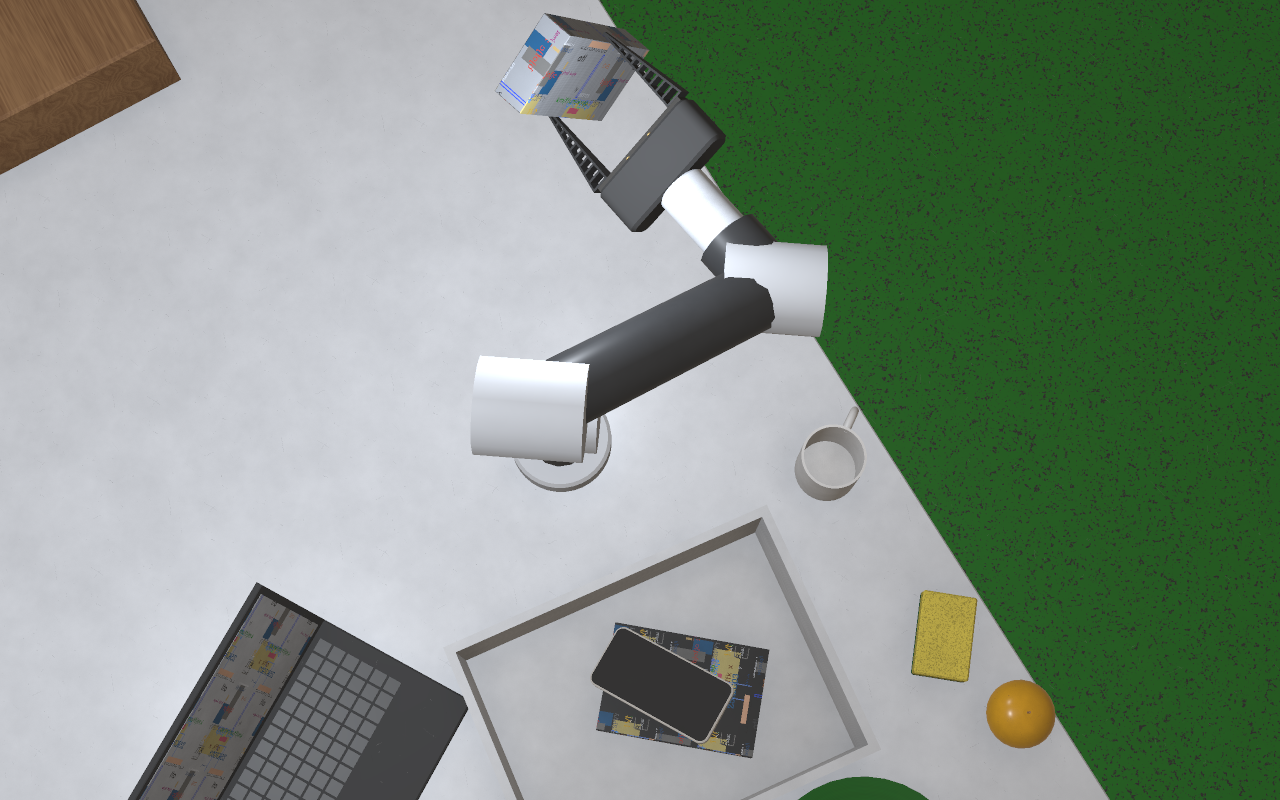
Q1. How far back from the lens is the surface at column 792, row 231?
A1. 3.00 m

Q2. How far back from the lens is the sponge at column 944, row 636?
A2. 1.94 m

Q3. How far back from the lens is the box at column 569, row 69?
A3. 1.68 m

Q4. How far back from the lens is the mug at column 831, row 460?
A4. 2.01 m

Q5. How far back from the lens is the phone at column 662, row 685?
A5. 1.88 m

Q6. How far back from the lens is the surface at column 330, row 769?
A6. 1.91 m

Q7. Is the camera more than 3 m away from the surface at column 405, row 688?
A7. no

Q8. Relative to the camera, is the surface at column 767, row 500 nearer than the surface at column 1038, row 138?
A8. yes

